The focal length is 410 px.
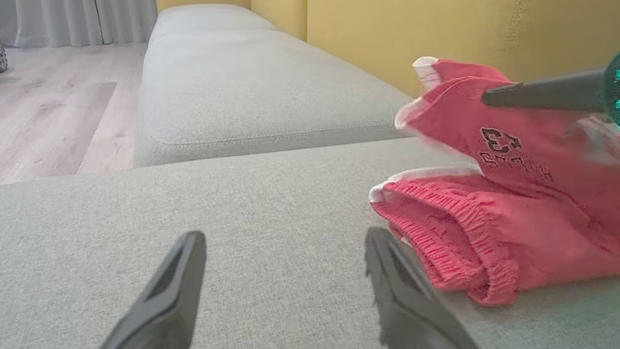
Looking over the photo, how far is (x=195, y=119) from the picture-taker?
0.685 meters

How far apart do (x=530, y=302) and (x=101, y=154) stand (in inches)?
57.53

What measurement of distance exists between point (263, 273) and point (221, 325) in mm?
53

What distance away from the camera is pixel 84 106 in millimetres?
1906

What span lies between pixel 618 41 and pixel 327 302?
77.4cm

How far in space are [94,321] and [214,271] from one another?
8.5cm

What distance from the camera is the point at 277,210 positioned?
364mm

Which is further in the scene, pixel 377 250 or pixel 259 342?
pixel 259 342

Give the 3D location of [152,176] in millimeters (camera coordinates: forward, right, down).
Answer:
(440, -175, 2)

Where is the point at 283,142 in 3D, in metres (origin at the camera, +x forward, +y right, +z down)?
(0.688, -0.044, -0.052)

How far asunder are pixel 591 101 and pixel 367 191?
20.8 cm

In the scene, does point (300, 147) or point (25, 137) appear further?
point (25, 137)

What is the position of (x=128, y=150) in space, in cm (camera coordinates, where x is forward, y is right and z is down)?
(144.8, -66.1, -8.8)

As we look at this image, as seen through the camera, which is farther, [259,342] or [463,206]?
[463,206]

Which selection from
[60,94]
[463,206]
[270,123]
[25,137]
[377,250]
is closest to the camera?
[377,250]

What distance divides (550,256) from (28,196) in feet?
1.536

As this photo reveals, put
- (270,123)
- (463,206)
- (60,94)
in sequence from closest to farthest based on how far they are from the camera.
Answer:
1. (463,206)
2. (270,123)
3. (60,94)

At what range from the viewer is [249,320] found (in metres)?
0.248

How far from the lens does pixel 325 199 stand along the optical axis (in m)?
0.382

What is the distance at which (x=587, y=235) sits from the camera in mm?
279

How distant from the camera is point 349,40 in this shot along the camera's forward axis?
50.27 inches

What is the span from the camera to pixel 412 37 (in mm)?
937

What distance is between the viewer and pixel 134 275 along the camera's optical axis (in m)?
0.280
